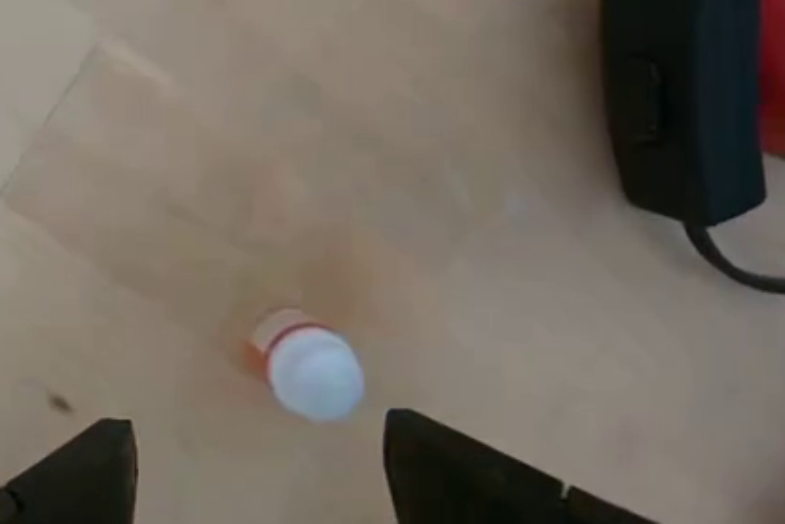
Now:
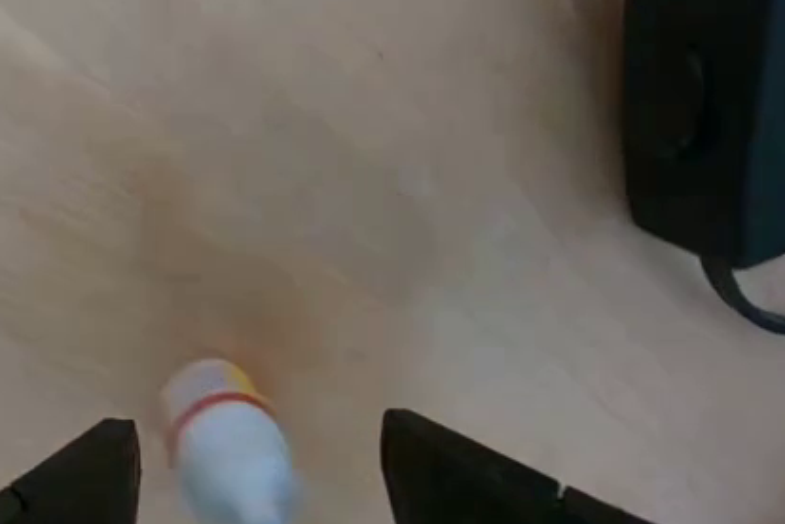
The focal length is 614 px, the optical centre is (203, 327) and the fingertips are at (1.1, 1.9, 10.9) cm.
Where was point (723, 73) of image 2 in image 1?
[675, 72]
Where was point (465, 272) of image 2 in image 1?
[490, 244]
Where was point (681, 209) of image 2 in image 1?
[659, 185]
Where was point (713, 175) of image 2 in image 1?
[678, 151]
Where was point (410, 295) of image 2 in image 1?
[446, 262]
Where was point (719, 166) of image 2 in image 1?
[681, 143]
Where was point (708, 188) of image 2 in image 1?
[675, 166]
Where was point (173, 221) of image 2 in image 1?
[260, 204]
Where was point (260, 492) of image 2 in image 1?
[333, 400]
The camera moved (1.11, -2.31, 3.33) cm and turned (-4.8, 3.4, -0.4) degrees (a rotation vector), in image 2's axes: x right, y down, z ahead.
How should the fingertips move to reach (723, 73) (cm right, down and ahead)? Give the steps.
In image 1: (675, 72)
Lens distortion: small
Without the rotation = (675, 72) rotated by (4.8, -3.4, 0.4) degrees = (638, 25)
Disparity in x = 638 - 723 = -85 px
Pixels from centre = 638 - 203 = 435 px
Depth = (focal length · move right - pixels from centre · move ahead) / disparity = (614 · 1.11 - 435 · 3.33) / (-85) = (681.54 - 1448.55) / (-85) = -767.01 / (-85) = 9.0 cm
Right of the camera ≈ 7.8 cm
Down from the camera ≈ -3.8 cm
Offset = (right, down, depth) - fingertips = (7.8, -3.8, 9.0) - (1.1, 1.9, 10.9) = (6.7, -5.7, -1.9) cm
Is that point where the fingertips would close? no
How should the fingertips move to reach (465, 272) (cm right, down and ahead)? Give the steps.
In image 1: (490, 244)
Lens distortion: small
Without the rotation = (490, 244) rotated by (4.8, -3.4, 0.4) degrees = (451, 196)
Disparity in y = 196 - 272 = -76 px
Pixels from centre = 196 - 327 = -131 px
Depth = (focal length · move down - pixels from centre · move ahead) / disparity = (614 · (-2.31) - (-131) · 3.33) / (-76) = (-1418.34 - (-436.23)) / (-76) = -982.11 / (-76) = 12.9 cm
Right of the camera = (x - centre x) · depth / focal length = (465 - 203) · 12.9 / 614 = 5.5 cm
Down from the camera = (y - centre y) · depth / focal length = (272 - 327) · 12.9 / 614 = -1.2 cm
Offset = (right, down, depth) - fingertips = (5.5, -1.2, 12.9) - (1.1, 1.9, 10.9) = (4.4, -3.1, 2.0) cm
Is that point where the fingertips would close? no
